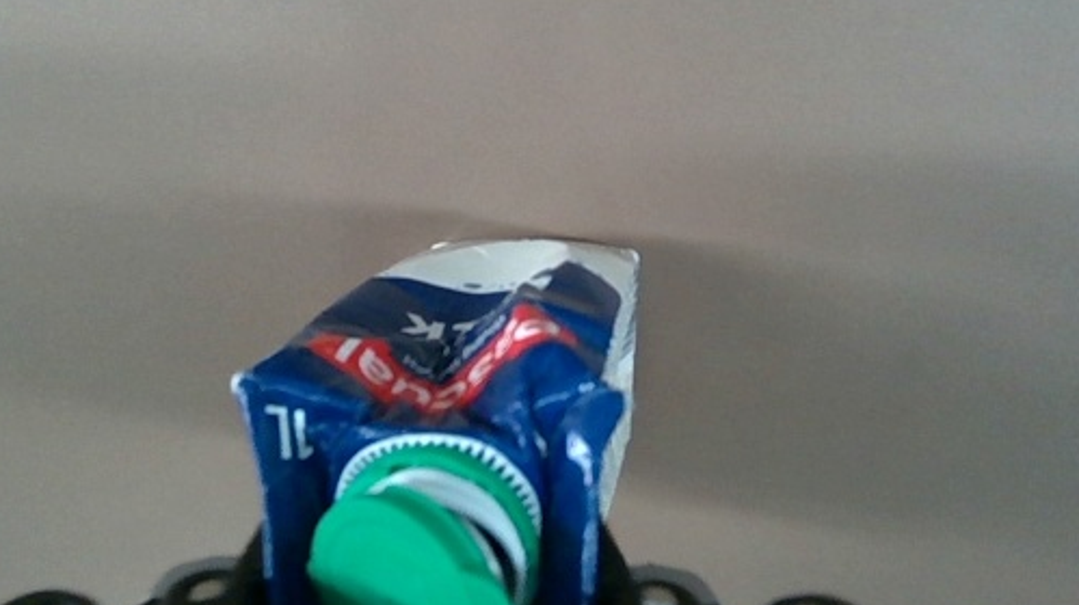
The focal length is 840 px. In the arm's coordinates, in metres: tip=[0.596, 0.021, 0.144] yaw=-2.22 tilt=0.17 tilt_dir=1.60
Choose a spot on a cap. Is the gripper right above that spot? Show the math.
Cap: at (420, 597)
Where the gripper would land: (445, 525)
Offset right in the image ≈ 0.008 m, after correcting for the viewing angle (in raw pixels, the point is left of the landing spot)
Offset up in the image ≈ 0.025 m, after correcting for the viewing angle (in raw pixels, the point is below the landing spot)
Image right, in the arm's axes = (cos(yaw), sin(yaw)) = (cos(-2.22), sin(-2.22)) = (-0.605, -0.797)
Image up, in the arm's axes = (-sin(yaw), cos(yaw)) = (0.797, -0.605)
Move = offset right × image right + offset up × image up = 0.008 × (-0.605, -0.797) + 0.025 × (0.797, -0.605) = (0.015, -0.022) m
Target = tip + move = (0.596, 0.021) + (0.015, -0.022) = (0.611, -0.001) m
Length of the move = √(0.015² + (-0.022)²) = 0.027 m
Lined up (within 0.02 m)? 0.027 ≥ 0.02, so no
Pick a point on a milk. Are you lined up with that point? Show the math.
Milk: at (453, 370)
Where the gripper would land: (445, 525)
Offset right in the image ≈ 0.007 m
Offset up in the image ≈ 0.043 m
Image right, in the arm's axes = (cos(yaw), sin(yaw)) = (cos(-2.22), sin(-2.22)) = (-0.605, -0.797)
Image up, in the arm's axes = (-sin(yaw), cos(yaw)) = (0.797, -0.605)
Move = offset right × image right + offset up × image up = 0.007 × (-0.605, -0.797) + 0.043 × (0.797, -0.605) = (0.030, -0.032) m
Target = tip + move = (0.596, 0.021) + (0.030, -0.032) = (0.626, -0.011) m
Length of the move = √(0.030² + (-0.032)²) = 0.044 m
Lined up (within 0.02 m)? 0.044 ≥ 0.02, so no
